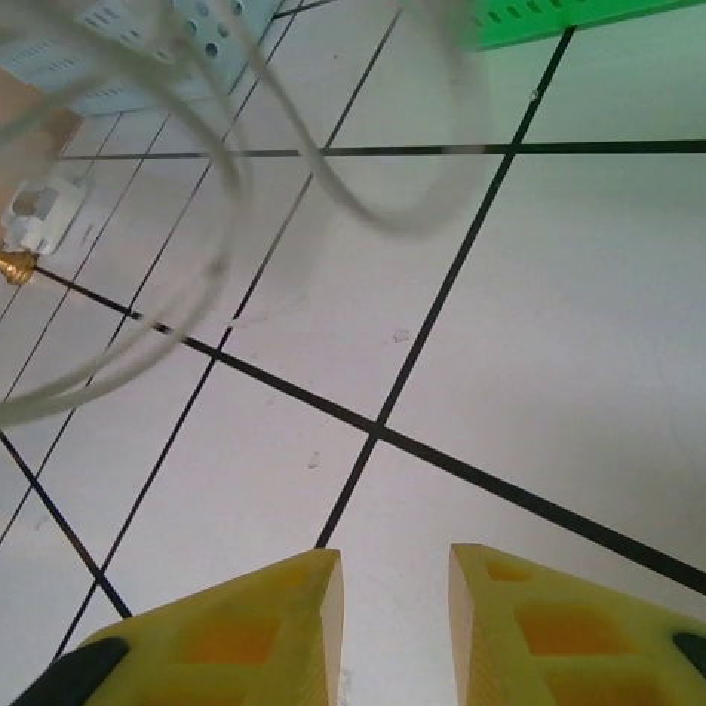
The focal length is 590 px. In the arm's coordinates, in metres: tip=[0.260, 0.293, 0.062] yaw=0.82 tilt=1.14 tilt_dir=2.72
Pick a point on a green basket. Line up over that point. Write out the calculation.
Green basket: at (502, 21)
Where the gripper would land: (529, 619)
Gap right in the picture ~ 0.029 m (measured parallel to the ground, though from here the point appears left of the landing spot)
Gap up in the picture ~ 0.177 m
Picture right, in the arm's axes = (cos(yaw), sin(yaw)) = (cos(0.82), sin(0.82)) = (0.682, 0.731)
Picture up, in the arm's axes = (-sin(yaw), cos(yaw)) = (-0.731, 0.682)
Move = gap right * picture right + gap up * picture up = 0.029 * (0.682, 0.731) + 0.177 * (-0.731, 0.682) = (-0.110, 0.142) m
Goal = tip + move = (0.260, 0.293) + (-0.110, 0.142) = (0.150, 0.435) m
Length of the move = sqrt((-0.110)**2 + 0.142**2) = 0.180 m
Lined up before the move (within 0.02 m)? 0.180 >= 0.02, so no
